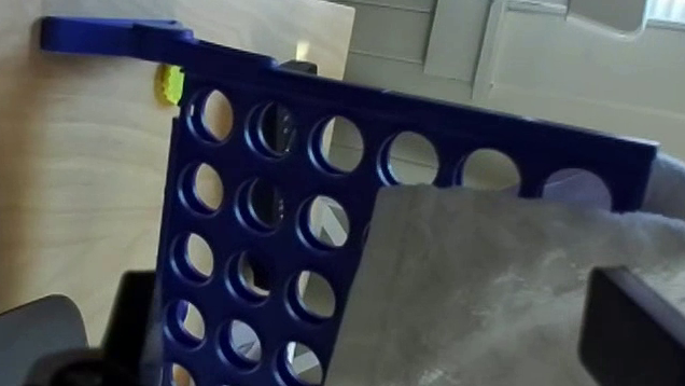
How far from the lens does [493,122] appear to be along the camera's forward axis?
1.012ft

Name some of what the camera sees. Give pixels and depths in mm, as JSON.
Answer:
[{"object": "white cloth", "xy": [481, 269], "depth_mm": 260}]

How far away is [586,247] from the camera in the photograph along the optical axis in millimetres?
266

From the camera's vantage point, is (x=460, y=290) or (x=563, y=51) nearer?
(x=460, y=290)

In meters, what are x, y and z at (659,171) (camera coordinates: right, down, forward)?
(0.109, -0.007, 0.296)

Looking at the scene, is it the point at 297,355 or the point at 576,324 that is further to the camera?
the point at 297,355

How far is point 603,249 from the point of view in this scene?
0.267m

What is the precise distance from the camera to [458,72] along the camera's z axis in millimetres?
1385

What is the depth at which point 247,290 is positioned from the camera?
372mm

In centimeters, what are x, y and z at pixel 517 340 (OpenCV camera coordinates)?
(5.5, 4.7, 26.3)

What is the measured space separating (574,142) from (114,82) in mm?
218

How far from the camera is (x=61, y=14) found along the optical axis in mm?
336

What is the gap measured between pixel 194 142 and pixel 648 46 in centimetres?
106.2

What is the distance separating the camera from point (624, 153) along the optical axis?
29.1cm

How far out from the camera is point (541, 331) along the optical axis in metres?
0.265

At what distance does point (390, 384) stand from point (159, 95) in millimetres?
236

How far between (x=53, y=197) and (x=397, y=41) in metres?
1.110
